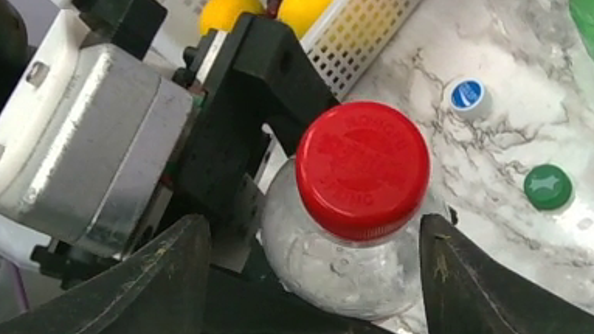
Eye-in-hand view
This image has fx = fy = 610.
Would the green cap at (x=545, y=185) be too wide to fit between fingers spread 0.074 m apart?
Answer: no
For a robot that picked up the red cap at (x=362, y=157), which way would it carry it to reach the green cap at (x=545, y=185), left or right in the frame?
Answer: right
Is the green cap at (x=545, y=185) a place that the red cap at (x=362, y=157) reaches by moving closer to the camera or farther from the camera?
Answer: farther
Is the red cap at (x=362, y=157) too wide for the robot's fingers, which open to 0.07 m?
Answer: no
